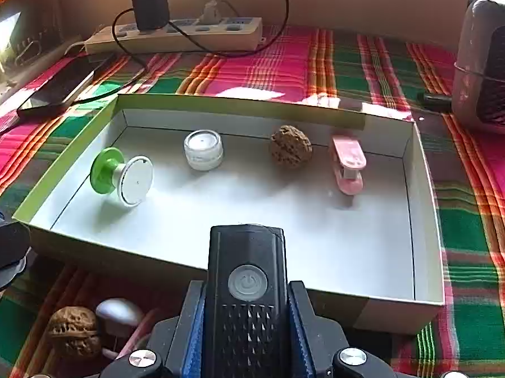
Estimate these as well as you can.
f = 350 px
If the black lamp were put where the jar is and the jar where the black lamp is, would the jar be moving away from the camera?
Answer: no
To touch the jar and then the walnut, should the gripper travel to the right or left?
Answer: right
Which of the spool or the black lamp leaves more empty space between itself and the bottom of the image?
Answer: the spool
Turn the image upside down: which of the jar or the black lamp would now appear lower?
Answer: the jar
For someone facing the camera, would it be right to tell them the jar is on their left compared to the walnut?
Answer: no
